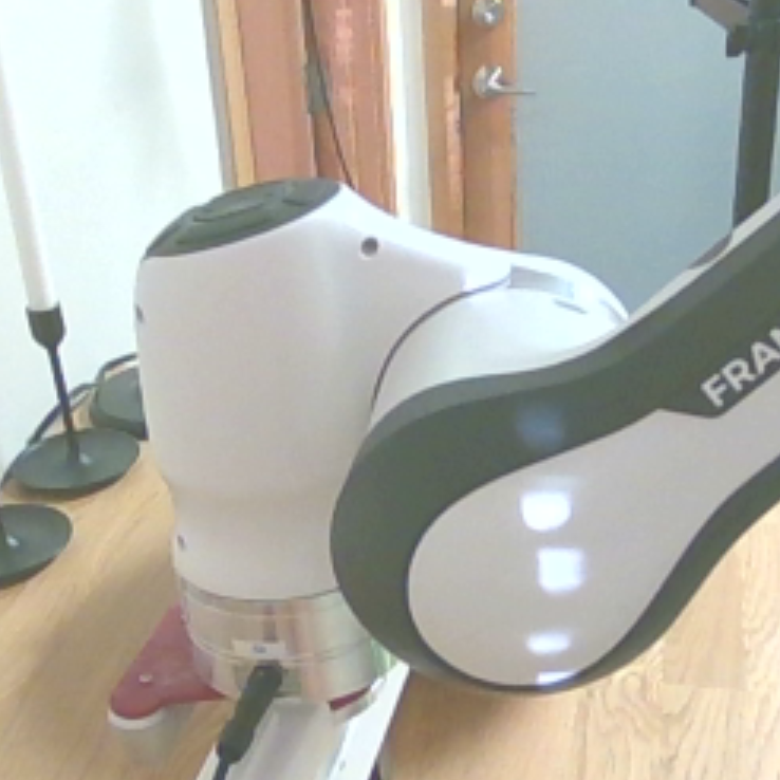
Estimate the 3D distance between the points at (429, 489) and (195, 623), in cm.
16.6
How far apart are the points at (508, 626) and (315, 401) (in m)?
0.114
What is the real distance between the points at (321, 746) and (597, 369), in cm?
20.5
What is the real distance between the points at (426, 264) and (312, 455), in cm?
7.2
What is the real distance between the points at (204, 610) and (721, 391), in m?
0.213
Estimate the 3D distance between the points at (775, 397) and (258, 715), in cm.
21.0
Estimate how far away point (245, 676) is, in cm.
45.5
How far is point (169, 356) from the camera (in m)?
0.408
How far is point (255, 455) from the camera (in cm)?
41.1
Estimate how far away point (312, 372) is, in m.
0.404
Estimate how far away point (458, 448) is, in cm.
32.5
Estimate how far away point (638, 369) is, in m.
0.316
